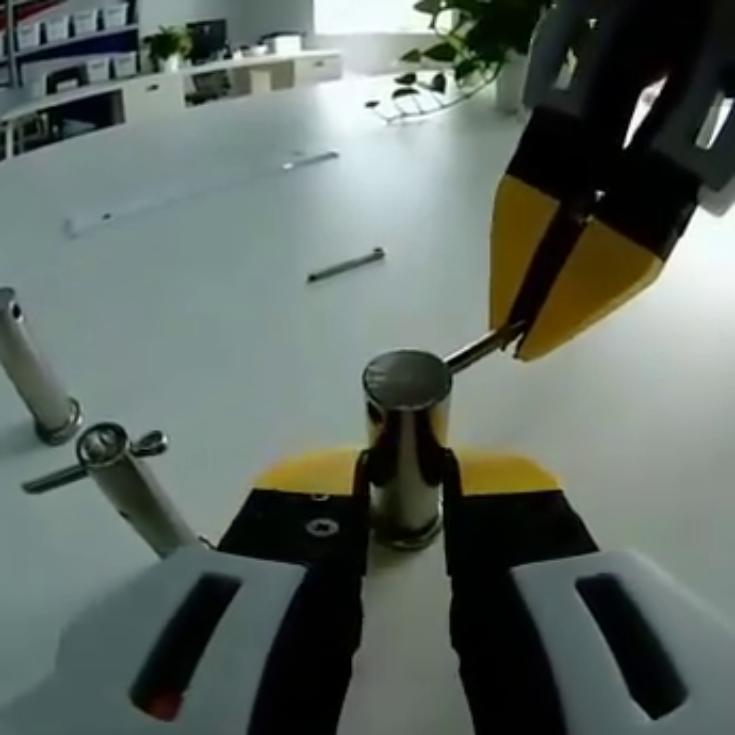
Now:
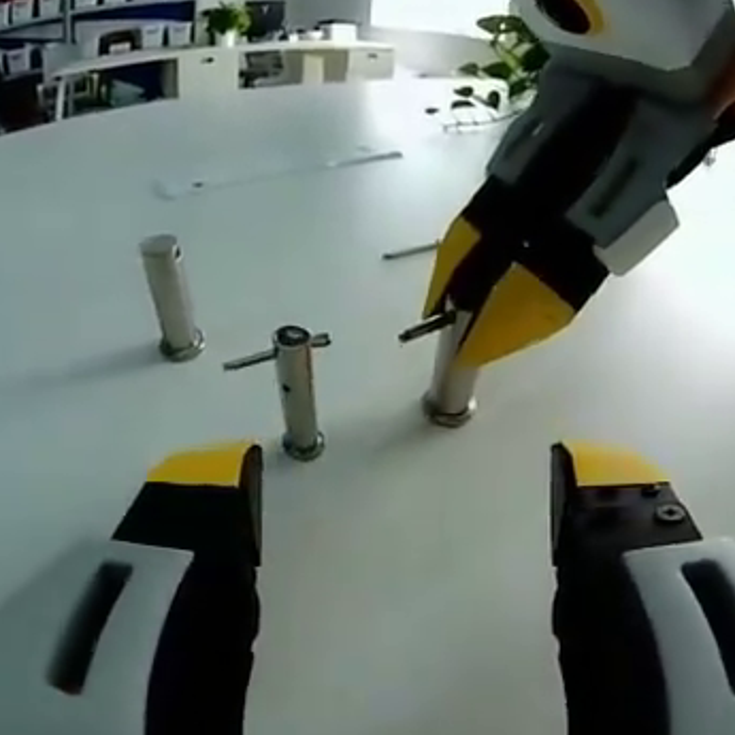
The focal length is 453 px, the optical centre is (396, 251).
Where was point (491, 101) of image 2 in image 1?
[436, 85]
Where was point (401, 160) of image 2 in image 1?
[338, 161]
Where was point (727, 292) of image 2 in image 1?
out of view
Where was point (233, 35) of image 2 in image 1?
[176, 59]
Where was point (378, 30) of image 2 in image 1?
[322, 38]
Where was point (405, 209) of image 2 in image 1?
[340, 216]
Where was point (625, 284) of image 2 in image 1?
hidden
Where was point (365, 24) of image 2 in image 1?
[308, 33]
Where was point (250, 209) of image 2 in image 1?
[158, 238]
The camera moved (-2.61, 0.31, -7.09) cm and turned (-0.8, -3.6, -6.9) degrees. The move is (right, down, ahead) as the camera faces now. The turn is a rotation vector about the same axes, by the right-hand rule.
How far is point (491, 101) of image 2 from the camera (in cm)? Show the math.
In image 1: (436, 85)
Lens distortion: too large to triangulate
Depth by eye ≈ 67.3 cm
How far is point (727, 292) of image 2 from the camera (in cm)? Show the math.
In image 1: out of view, so can't triangulate
Depth by eye ≈ 31.8 cm
